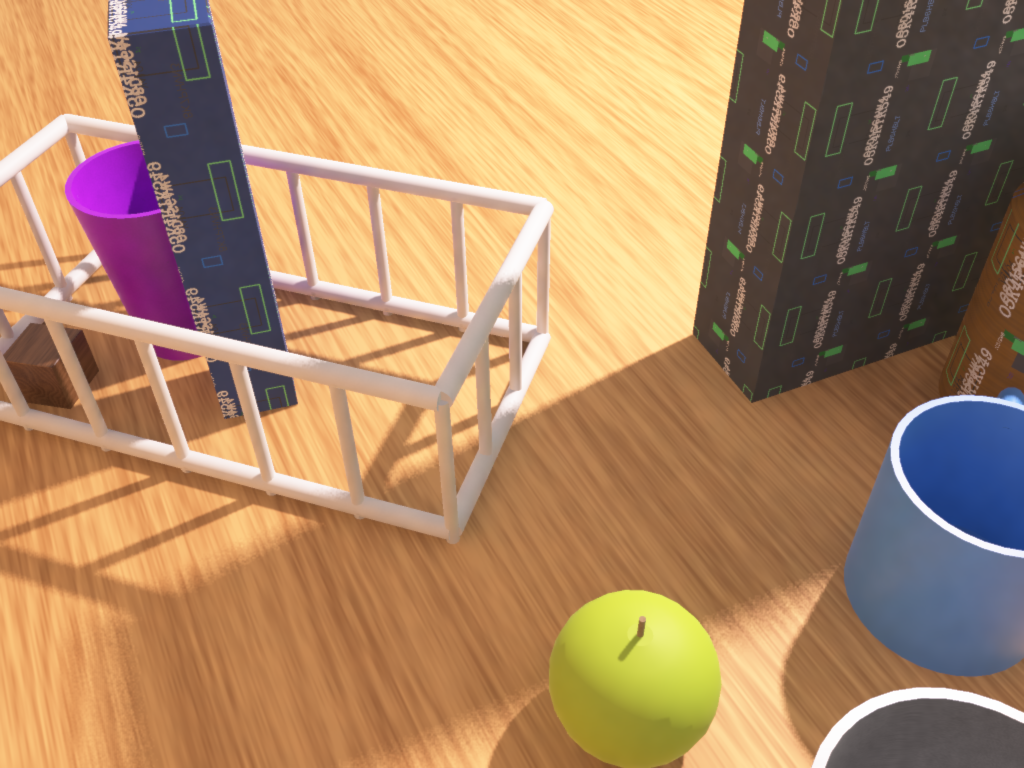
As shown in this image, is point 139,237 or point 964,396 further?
point 139,237

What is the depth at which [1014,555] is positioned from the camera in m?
0.350

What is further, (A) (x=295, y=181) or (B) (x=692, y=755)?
(A) (x=295, y=181)

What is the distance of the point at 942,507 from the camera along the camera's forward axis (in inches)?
17.81

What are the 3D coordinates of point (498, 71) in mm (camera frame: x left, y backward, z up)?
(11, -788, 249)

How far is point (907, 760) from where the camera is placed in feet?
1.019

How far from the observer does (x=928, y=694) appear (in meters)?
0.284

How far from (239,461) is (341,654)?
4.96 inches

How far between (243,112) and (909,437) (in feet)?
1.793

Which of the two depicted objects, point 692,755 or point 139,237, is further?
point 139,237

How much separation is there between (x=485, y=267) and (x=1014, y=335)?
0.966 ft

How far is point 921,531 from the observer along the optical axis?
0.369 metres

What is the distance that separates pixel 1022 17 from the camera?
16.27 inches

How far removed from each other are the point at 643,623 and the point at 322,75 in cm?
58.4

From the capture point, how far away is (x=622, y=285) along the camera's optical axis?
0.592 metres

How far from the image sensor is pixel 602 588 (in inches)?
17.26

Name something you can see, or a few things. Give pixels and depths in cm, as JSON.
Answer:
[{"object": "cube", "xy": [47, 367], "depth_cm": 50.1}, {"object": "mug", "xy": [930, 563], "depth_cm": 37.3}]

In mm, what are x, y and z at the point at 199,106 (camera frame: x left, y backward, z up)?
(126, -398, 112)
